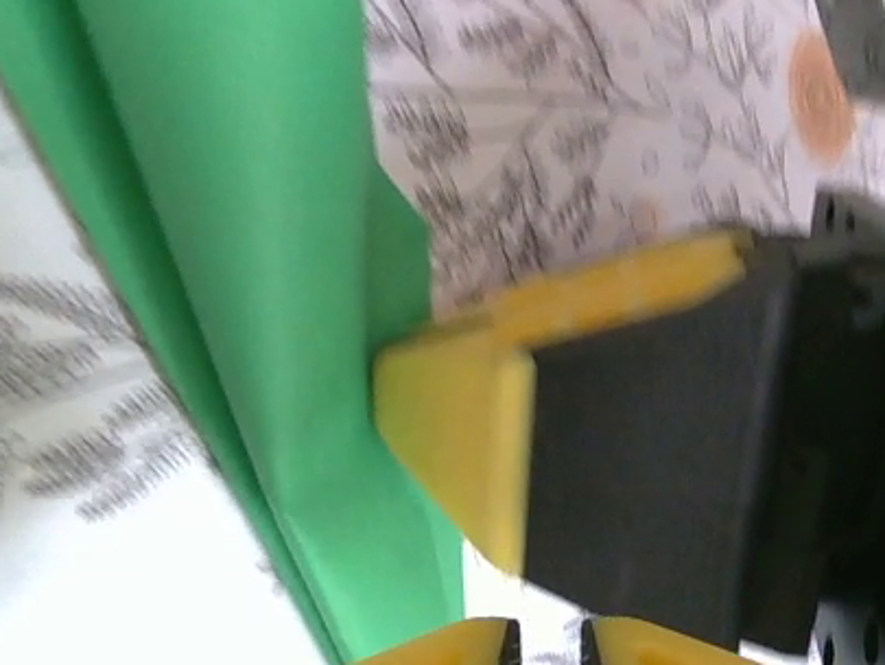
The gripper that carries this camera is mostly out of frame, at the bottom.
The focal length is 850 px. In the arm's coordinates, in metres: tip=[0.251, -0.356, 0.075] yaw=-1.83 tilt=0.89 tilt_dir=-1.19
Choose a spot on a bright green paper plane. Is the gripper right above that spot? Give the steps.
Bright green paper plane: pixel (204, 103)
Where the gripper would land: (294, 571)
Error right in the picture ≈ -0.020 m
Error up in the picture ≈ 0.068 m
Picture right, in the arm's axes = (cos(yaw), sin(yaw)) = (cos(-1.83), sin(-1.83)) = (-0.256, -0.967)
Picture up, in the arm's axes = (-sin(yaw), cos(yaw)) = (0.967, -0.256)
Move = error right · picture right + error up · picture up = -0.020 · (-0.256, -0.967) + 0.068 · (0.967, -0.256) = (0.071, 0.002) m
Goal = tip + move = (0.251, -0.356) + (0.071, 0.002) = (0.322, -0.354) m
Length of the move = √(0.071² + 0.002²) = 0.071 m
Lined up (within 0.02 m)? 0.071 ≥ 0.02, so no
